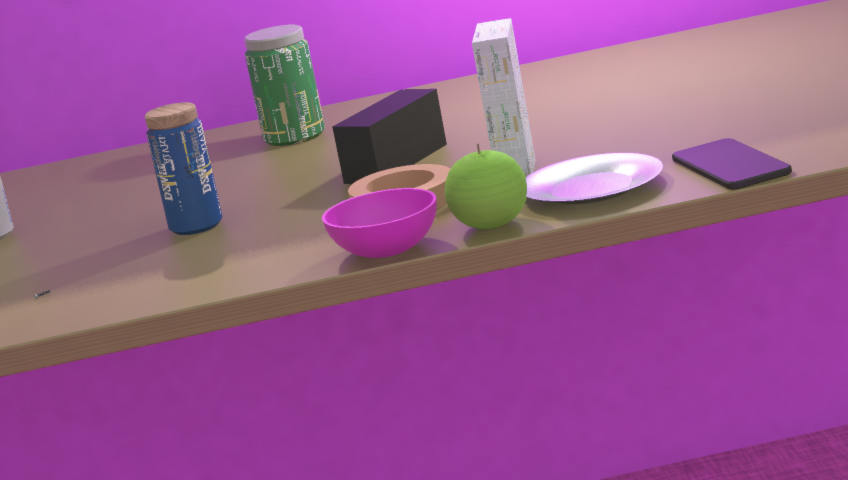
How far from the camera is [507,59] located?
2110 mm

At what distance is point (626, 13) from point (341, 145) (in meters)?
0.61

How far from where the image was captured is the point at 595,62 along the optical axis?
8.584ft

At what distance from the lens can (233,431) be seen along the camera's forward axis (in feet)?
9.23

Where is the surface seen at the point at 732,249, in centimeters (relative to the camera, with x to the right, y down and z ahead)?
(43.6, 1.3, 282.8)

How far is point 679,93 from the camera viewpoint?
2.40m

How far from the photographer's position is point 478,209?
78.55 inches

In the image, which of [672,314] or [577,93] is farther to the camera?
[672,314]

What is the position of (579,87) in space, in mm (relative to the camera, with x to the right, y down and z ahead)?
(195, -191, 2509)

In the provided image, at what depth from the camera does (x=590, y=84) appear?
251.3 centimetres

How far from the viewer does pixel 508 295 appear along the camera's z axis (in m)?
2.81

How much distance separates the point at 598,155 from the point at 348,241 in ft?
1.08

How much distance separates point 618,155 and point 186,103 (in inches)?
18.78

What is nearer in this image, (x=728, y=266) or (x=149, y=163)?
(x=149, y=163)

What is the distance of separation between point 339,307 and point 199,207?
0.61m

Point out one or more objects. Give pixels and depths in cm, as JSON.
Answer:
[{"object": "plate", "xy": [592, 177], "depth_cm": 212.2}, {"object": "jar", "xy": [183, 168], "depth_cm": 217.7}]

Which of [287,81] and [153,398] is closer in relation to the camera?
[287,81]

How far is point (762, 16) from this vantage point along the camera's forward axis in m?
2.69
